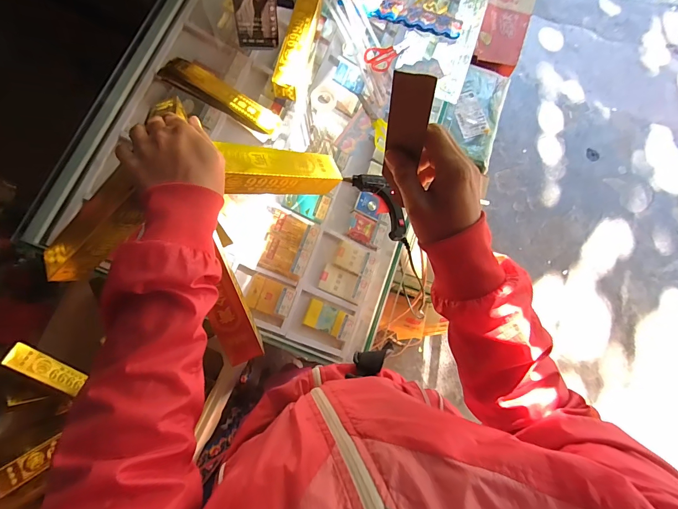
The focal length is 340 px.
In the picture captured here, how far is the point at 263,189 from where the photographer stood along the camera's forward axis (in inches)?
17.06

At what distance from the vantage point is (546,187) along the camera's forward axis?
57.41 inches

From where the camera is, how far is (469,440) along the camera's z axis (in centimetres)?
23.6

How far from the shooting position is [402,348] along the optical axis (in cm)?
131.9

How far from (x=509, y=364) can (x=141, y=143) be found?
0.400 meters

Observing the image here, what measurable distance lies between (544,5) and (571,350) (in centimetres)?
162.2

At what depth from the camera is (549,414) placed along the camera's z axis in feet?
1.065

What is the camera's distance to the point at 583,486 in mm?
199

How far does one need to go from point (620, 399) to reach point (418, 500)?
154.3cm

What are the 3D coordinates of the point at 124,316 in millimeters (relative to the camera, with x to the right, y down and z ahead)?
(-170, 49, 260)

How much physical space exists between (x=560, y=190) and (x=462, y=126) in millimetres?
831

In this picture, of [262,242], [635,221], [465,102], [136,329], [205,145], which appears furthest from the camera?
[635,221]

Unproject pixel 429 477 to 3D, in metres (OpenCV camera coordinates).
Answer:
(0.053, 0.135, 0.212)

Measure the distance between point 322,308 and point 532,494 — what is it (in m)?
0.541

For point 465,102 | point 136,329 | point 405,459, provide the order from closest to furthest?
1. point 405,459
2. point 136,329
3. point 465,102

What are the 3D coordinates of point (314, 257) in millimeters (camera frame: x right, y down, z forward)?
(-56, 7, 714)

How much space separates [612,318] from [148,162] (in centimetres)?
164.6

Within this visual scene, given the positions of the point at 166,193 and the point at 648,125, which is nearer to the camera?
the point at 166,193

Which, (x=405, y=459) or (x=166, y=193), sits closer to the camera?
(x=405, y=459)

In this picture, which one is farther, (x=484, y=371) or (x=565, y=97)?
(x=565, y=97)

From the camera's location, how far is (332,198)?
73.8cm

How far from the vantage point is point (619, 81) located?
1.599 metres

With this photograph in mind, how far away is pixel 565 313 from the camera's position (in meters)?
1.350
